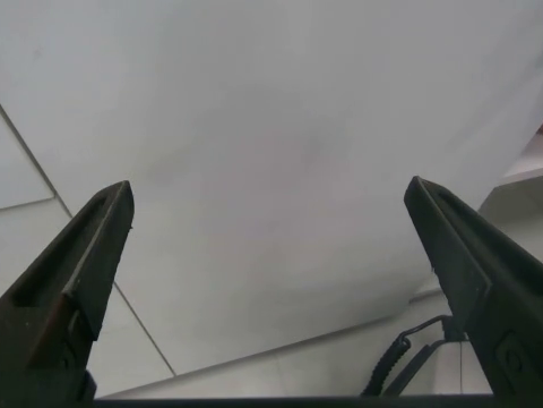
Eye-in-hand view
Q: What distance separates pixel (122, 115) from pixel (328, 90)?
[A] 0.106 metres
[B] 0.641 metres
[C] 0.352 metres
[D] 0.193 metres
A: [A] 0.106 metres
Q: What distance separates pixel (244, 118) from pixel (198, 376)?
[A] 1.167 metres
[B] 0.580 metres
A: [B] 0.580 metres
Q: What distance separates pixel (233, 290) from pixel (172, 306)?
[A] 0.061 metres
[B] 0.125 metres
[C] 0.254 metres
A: [A] 0.061 metres
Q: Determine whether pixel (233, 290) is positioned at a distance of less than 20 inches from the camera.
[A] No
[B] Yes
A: [B] Yes
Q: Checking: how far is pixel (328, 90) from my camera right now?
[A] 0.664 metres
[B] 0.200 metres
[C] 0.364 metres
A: [B] 0.200 metres
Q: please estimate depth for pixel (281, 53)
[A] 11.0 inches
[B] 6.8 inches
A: [B] 6.8 inches
